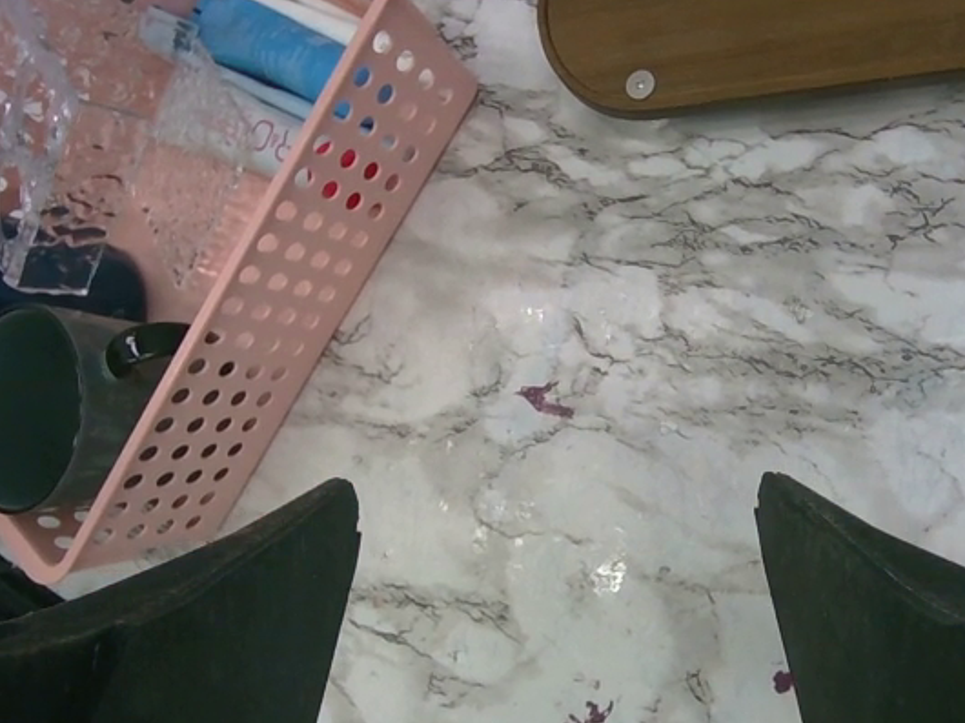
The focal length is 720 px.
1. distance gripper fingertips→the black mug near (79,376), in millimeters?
242 mm
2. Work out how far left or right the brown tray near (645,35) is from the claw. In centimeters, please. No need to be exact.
right: 3 cm
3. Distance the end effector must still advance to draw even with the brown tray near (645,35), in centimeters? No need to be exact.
20 cm
